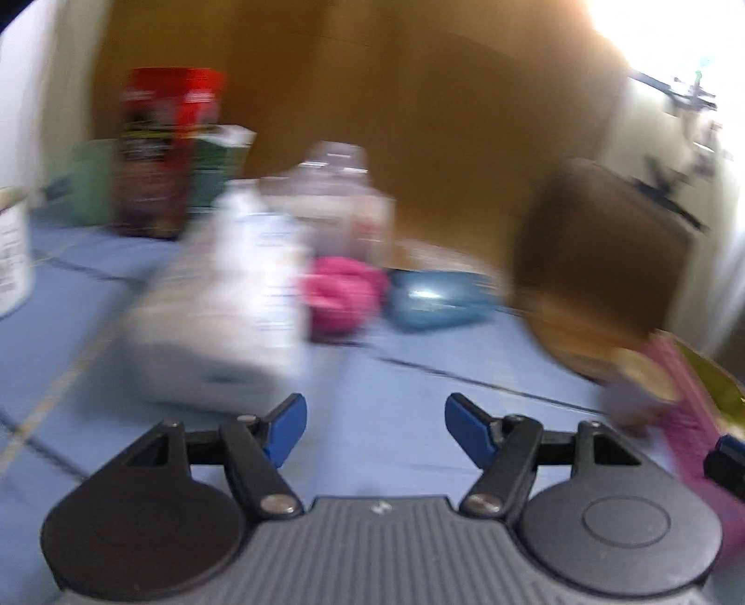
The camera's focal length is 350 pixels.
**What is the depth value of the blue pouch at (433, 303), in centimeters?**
I'd say 31.0cm.

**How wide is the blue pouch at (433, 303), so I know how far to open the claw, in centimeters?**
Best guess: 5.8cm.

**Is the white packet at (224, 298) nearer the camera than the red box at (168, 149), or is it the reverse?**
the white packet

